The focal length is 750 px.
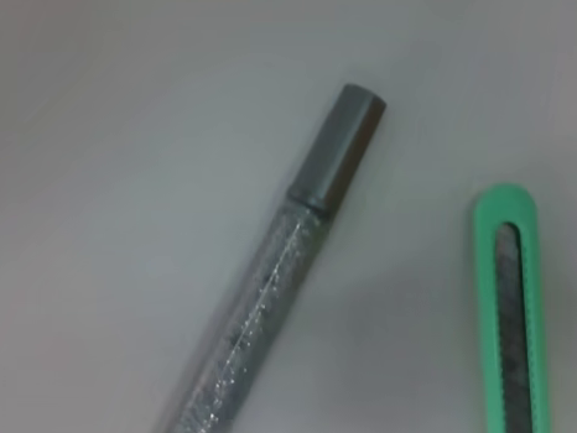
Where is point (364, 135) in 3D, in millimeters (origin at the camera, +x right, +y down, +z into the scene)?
(19, -20, 184)

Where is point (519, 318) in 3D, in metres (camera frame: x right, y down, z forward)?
(0.057, 0.025, 0.183)

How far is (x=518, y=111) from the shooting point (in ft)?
0.626

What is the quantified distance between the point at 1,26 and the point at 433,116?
116 mm

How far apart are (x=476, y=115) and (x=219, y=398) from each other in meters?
0.096

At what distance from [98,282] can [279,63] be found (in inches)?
2.89

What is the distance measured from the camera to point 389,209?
19.2 cm

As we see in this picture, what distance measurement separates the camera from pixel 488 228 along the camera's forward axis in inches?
7.25

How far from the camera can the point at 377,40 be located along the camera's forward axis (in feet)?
0.640

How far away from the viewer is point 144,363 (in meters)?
0.195

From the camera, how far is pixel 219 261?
0.640 feet

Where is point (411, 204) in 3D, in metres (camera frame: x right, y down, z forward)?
(0.032, -0.003, 0.192)

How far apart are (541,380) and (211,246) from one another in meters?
0.088

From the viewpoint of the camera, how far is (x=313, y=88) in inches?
7.70

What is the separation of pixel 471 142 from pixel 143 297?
0.306ft

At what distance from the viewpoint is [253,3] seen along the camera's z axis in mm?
198

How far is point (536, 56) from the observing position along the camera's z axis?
191mm

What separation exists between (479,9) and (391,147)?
4.3cm
